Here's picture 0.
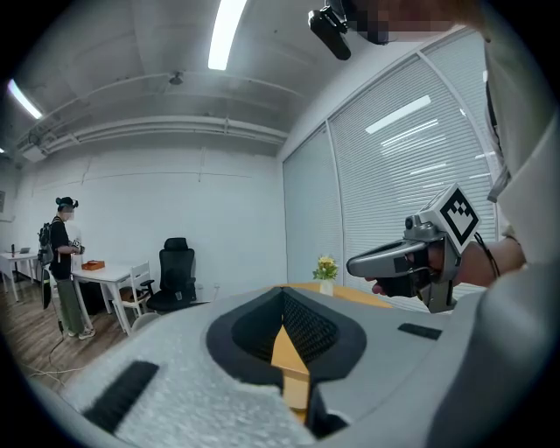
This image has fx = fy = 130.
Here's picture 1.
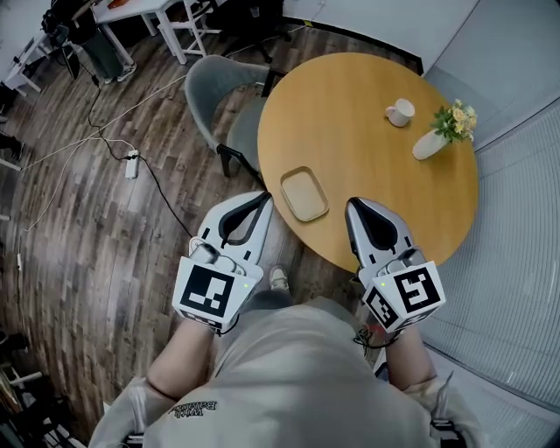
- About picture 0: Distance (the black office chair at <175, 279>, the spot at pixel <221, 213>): 120 centimeters
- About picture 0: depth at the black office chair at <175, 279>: 147 centimeters
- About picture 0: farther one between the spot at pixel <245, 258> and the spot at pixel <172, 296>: the spot at pixel <245, 258>
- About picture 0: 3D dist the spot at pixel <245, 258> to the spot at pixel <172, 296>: 121 centimeters
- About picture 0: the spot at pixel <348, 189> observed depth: 111 centimeters
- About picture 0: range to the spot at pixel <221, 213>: 203 centimeters
